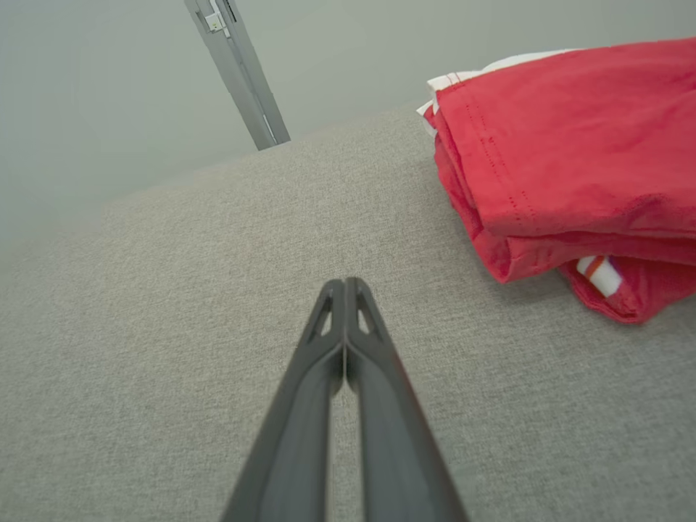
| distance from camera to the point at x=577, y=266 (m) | 0.162 |
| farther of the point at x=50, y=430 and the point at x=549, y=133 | point at x=50, y=430 |
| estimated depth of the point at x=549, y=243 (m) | 0.149 |
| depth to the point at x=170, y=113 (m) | 0.676 |
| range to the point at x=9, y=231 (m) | 0.841 |
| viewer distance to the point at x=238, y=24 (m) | 0.593 |
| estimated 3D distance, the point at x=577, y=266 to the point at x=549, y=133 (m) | 0.063 |
